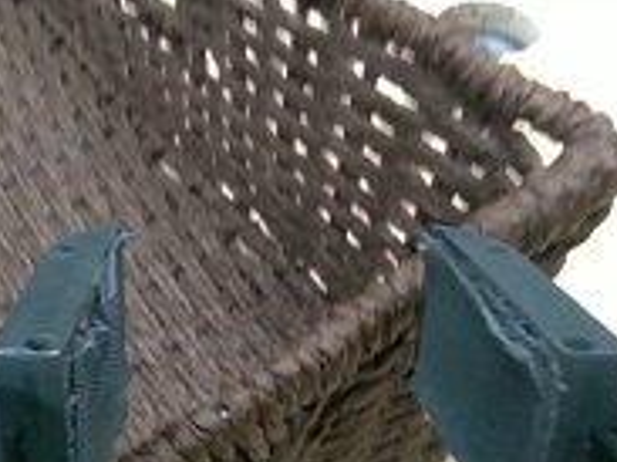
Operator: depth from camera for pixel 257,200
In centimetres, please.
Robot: 27
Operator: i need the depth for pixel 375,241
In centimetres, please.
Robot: 23
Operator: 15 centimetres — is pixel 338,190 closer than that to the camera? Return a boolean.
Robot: false
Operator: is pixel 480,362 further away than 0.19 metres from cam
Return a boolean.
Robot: false
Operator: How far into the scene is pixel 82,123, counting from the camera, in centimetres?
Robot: 31
